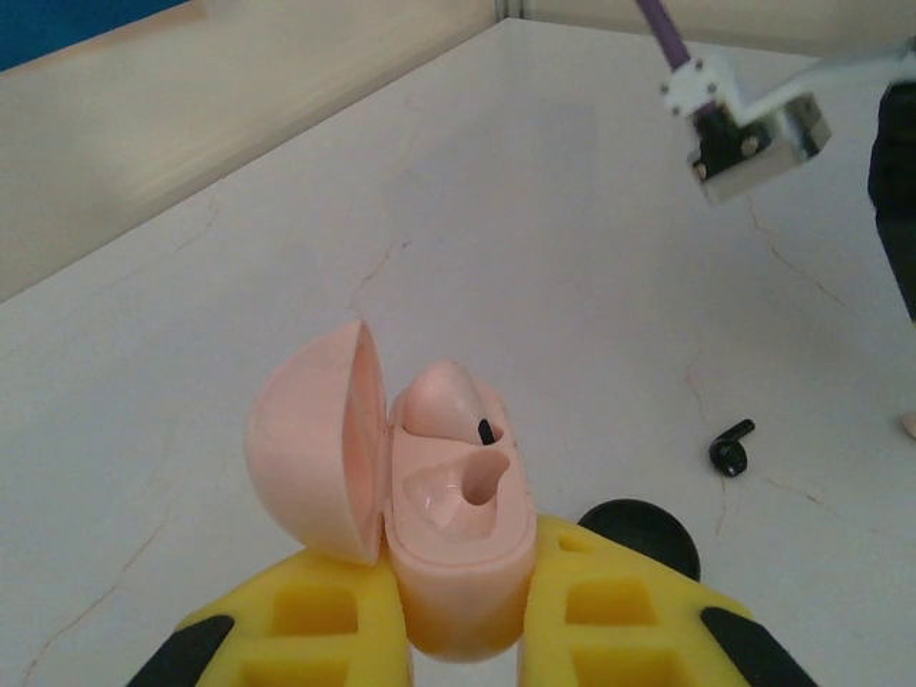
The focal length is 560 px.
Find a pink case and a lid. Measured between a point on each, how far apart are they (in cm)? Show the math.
Pink case: at (455, 537), depth ≈ 7.2 cm
Lid: at (317, 437), depth ≈ 6.7 cm
Offset in the image plane ≈ 2.2 cm
Depth offset = 7.2 - 6.7 = 0.5 cm
Distance = sqrt(offset in the image plane^2 + depth offset^2) = sqrt(2.2^2 + 0.5^2) = 2.3 cm
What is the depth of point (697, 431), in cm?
26.5
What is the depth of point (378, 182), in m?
0.468
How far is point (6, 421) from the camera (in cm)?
33.7
